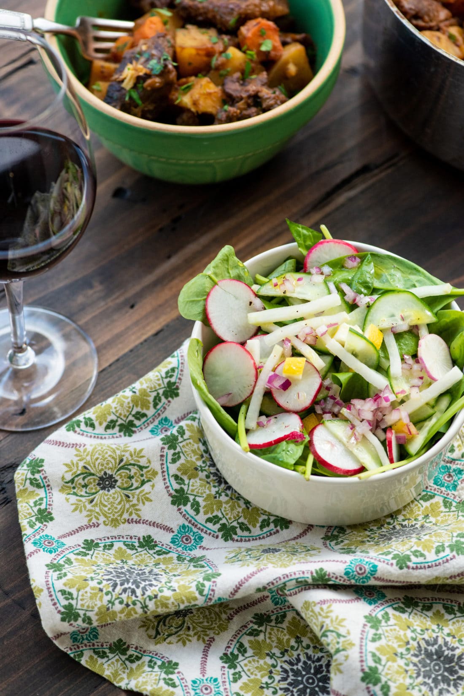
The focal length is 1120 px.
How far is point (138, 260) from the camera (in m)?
0.71
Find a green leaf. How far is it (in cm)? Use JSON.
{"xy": [204, 389], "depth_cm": 57.3}
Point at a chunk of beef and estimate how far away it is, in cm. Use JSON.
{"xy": [144, 79], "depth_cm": 67.2}
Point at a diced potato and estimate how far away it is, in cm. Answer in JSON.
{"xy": [198, 95], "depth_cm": 68.5}
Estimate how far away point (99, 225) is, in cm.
72.0
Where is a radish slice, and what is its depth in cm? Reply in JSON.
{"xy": [232, 310], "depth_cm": 60.3}
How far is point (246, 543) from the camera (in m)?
0.61
